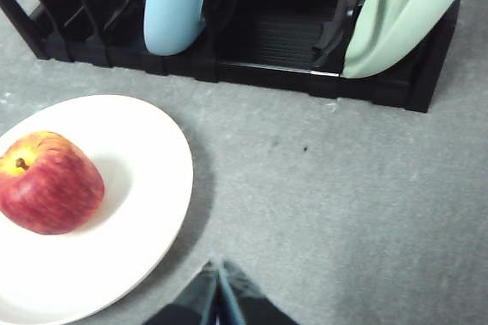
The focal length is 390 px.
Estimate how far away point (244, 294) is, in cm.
10.1
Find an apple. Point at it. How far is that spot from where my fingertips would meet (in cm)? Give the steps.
Where the fingertips would meet: at (218, 267), depth ≈ 13.4 cm
Apple: at (44, 183), depth ≈ 25.7 cm
Forward = object depth - fingertip depth = 25.7 - 13.4 = 12.3 cm
Right of the fingertips ≈ -11.5 cm
Down from the fingertips ≈ -3.2 cm
Total distance = √(forward² + right² + down²) = √(12.3² + (-11.5)² + (-3.2)²) = 17.1 cm
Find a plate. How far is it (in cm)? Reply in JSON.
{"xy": [23, 279], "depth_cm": 29.1}
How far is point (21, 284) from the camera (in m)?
0.288
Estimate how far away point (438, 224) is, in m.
0.257
